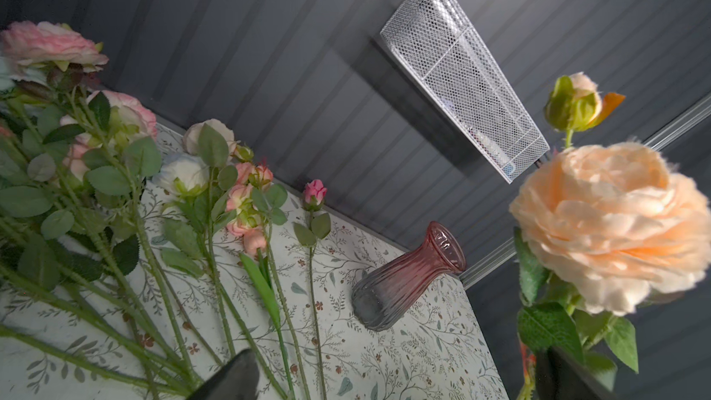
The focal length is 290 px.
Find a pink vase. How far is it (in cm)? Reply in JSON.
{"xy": [388, 290], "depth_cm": 51.4}
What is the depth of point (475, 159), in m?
0.741
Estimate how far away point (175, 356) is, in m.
0.303
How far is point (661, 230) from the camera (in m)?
0.110
